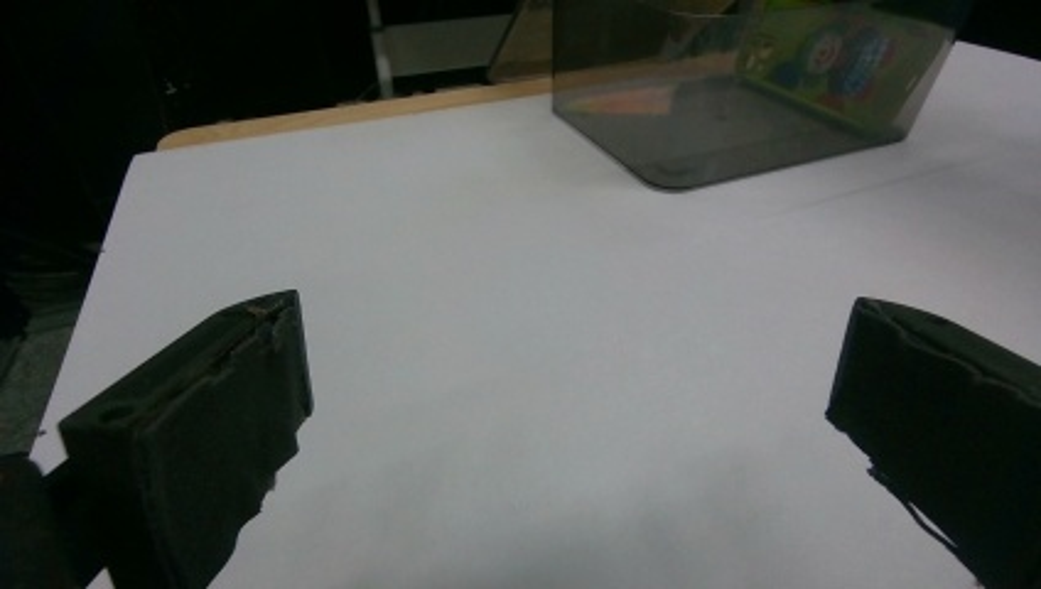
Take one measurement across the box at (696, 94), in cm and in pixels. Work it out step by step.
True size ≈ 25.3 cm
Edge pixels: (553, 94), (926, 94)
Apparent size = 926 - 553 = 373 px
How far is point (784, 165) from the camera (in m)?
0.341
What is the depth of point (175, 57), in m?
1.494
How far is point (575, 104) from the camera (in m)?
0.383
